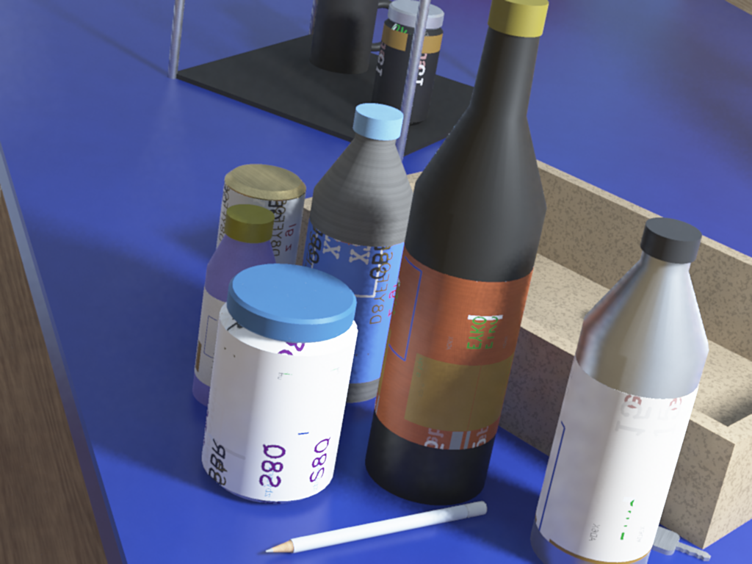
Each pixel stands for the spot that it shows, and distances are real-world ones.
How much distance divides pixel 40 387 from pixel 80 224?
1036 millimetres

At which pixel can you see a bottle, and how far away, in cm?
(463, 281), 79.9 cm

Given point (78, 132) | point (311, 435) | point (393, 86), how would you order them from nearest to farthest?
point (311, 435), point (78, 132), point (393, 86)

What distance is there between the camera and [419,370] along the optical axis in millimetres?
828

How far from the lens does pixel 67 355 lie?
0.954 m

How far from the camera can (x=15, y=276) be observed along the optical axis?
2427mm

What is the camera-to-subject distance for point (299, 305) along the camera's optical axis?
2.624 ft

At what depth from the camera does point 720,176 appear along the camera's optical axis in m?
1.489

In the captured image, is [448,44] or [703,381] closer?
[703,381]

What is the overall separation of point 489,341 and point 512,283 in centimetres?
3.7

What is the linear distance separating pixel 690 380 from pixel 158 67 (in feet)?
2.944

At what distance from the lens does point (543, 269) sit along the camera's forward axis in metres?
1.197

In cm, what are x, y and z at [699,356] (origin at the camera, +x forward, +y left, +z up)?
(76.6, -17.2, -4.0)

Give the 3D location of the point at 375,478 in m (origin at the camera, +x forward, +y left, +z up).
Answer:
(0.874, 0.000, -0.119)

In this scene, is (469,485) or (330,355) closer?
(330,355)

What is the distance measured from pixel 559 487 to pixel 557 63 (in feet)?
3.446

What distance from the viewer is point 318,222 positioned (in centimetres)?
91.5

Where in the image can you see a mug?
[345,34]

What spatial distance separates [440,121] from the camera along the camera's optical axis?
1.490 meters
